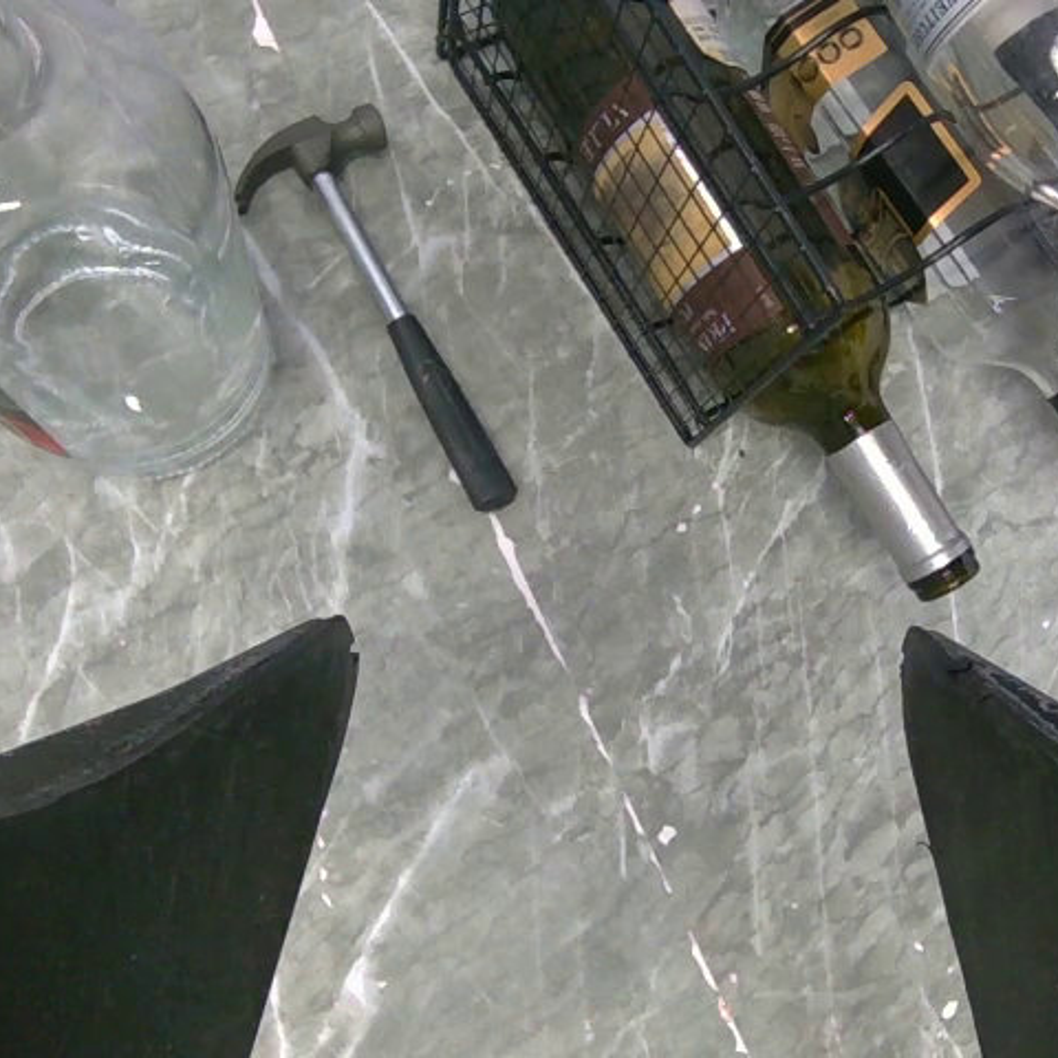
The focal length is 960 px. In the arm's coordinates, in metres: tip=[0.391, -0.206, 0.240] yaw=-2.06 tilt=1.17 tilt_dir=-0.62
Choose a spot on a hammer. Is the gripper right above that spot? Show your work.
Hammer: at (311, 148)
Going straight down, the gripper lands at: (470, 726)
Gap right in the image ≈ -0.077 m
Gap up in the image ≈ 0.213 m
Image right, in the arm's axes = (cos(yaw), sin(yaw)) = (cos(-2.06), sin(-2.06)) = (-0.470, -0.883)
Image up, in the arm's axes = (-sin(yaw), cos(yaw)) = (0.883, -0.470)
Move = gap right × image right + gap up × image up = -0.077 × (-0.470, -0.883) + 0.213 × (0.883, -0.470) = (0.224, -0.032) m
New position = tip + move = (0.391, -0.206) + (0.224, -0.032) = (0.615, -0.238) m
Distance to move = √(0.224² + (-0.032)²) = 0.226 m
Lined up (within 0.02 m)? 0.226 ≥ 0.02, so no
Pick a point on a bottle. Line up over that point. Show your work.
Bottle: at (598, 54)
Going straight down, the gripper lands at: (470, 726)
Gap right in the image ≈ 0.022 m
Gap up in the image ≈ 0.237 m
Image right, in the arm's axes = (cos(yaw), sin(yaw)) = (cos(-2.06), sin(-2.06)) = (-0.470, -0.883)
Image up, in the arm's axes = (-sin(yaw), cos(yaw)) = (0.883, -0.470)
Move = gap right × image right + gap up × image up = 0.022 × (-0.470, -0.883) + 0.237 × (0.883, -0.470) = (0.199, -0.131) m
New position = tip + move = (0.391, -0.206) + (0.199, -0.131) = (0.590, -0.337) m
Distance to move = √(0.199² + (-0.131)²) = 0.238 m
Lined up before the move (within 0.02 m)? 0.238 ≥ 0.02, so no
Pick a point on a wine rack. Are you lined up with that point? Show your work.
Wine rack: at (616, 274)
Going straight down, the gripper lands at: (470, 726)
Gap right in the image ≈ 0.045 m
Gap up in the image ≈ 0.184 m
Image right, in the arm's axes = (cos(yaw), sin(yaw)) = (cos(-2.06), sin(-2.06)) = (-0.470, -0.883)
Image up, in the arm's axes = (-sin(yaw), cos(yaw)) = (0.883, -0.470)
Move = gap right × image right + gap up × image up = 0.045 × (-0.470, -0.883) + 0.184 × (0.883, -0.470) = (0.141, -0.126) m
New position = tip + move = (0.391, -0.206) + (0.141, -0.126) = (0.532, -0.332) m
Distance to move = √(0.141² + (-0.126)²) = 0.189 m
Lined up (within 0.02 m)? 0.189 ≥ 0.02, so no
